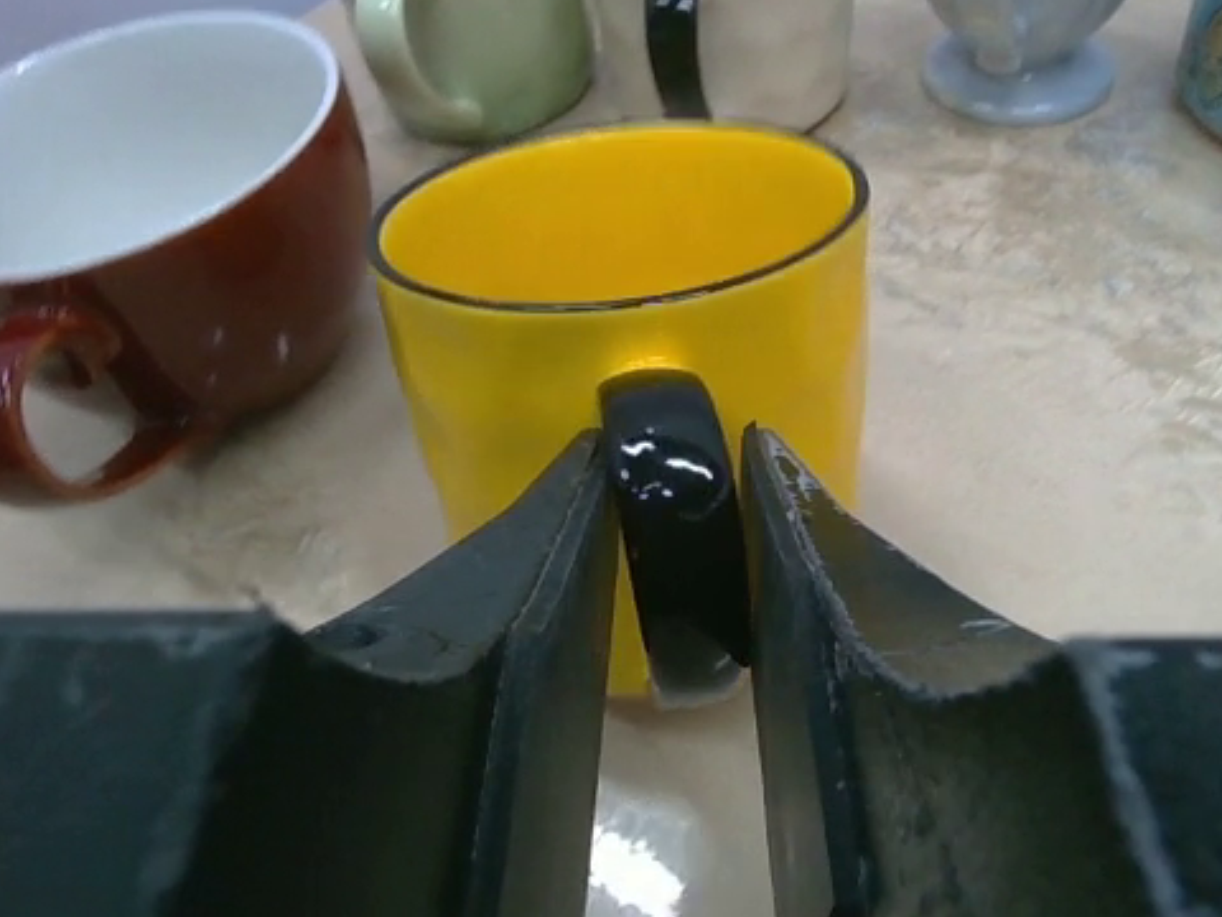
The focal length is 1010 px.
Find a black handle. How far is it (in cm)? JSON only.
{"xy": [670, 469], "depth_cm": 12.4}
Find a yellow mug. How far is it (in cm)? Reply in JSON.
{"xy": [625, 276], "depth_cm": 21.8}
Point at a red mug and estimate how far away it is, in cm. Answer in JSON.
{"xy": [138, 207], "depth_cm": 28.2}
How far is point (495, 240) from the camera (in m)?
0.202
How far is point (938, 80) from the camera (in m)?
0.345
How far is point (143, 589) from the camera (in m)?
0.241
